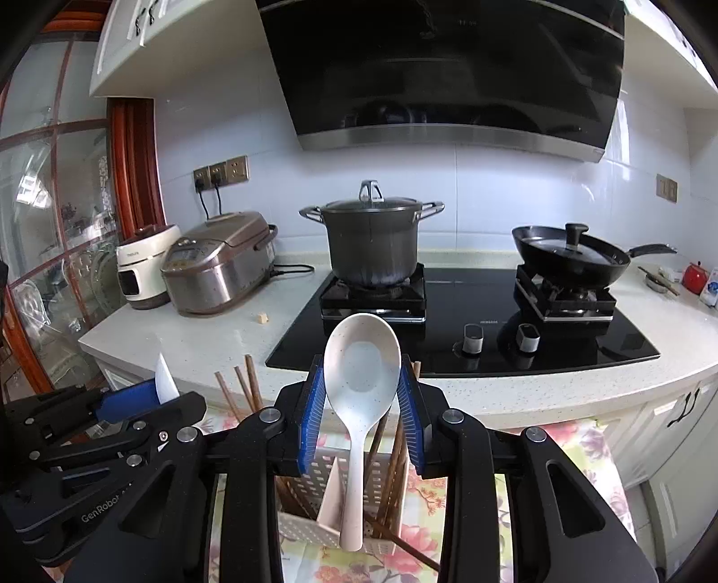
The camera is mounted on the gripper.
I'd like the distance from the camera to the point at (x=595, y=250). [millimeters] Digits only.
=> 501
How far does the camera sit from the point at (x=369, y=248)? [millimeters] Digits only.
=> 503
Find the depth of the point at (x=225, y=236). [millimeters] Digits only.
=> 603
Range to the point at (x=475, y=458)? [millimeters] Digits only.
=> 61
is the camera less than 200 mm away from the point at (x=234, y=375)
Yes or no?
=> No
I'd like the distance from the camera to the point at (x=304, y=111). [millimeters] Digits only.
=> 589
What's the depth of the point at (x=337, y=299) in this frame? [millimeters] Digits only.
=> 547
